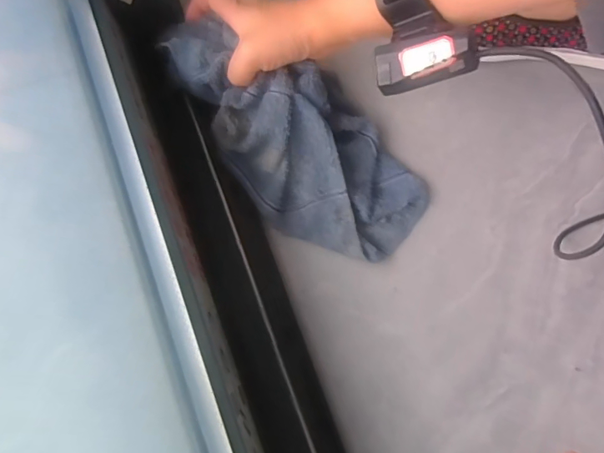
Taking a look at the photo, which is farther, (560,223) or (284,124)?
(560,223)

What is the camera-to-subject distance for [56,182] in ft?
1.44

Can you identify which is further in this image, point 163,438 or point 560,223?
point 560,223

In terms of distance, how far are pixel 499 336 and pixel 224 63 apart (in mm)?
340

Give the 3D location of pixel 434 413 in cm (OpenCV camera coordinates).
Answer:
(11.4, 16.0, 39.8)

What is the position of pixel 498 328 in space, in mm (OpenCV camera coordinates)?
(177, 92, 415)

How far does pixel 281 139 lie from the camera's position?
0.40 metres

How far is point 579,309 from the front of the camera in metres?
0.42

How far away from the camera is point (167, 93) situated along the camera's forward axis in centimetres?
43.6

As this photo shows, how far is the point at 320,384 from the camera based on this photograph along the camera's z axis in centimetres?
40.1

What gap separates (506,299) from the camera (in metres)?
0.42

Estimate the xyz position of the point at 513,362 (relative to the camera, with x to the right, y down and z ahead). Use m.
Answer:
(0.187, 0.120, 0.408)

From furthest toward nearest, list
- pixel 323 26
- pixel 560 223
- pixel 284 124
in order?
pixel 560 223
pixel 284 124
pixel 323 26

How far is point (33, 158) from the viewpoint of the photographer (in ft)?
1.43

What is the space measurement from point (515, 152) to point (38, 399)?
0.48m

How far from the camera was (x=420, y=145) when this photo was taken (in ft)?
1.47

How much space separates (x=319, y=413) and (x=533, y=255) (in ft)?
0.79

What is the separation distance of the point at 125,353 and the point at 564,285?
40.0 cm

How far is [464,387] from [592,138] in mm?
271

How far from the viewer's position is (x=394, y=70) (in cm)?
33.3

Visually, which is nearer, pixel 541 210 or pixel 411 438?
pixel 411 438

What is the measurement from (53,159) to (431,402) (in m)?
0.41

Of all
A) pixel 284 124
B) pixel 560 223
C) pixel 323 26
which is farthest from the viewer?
pixel 560 223
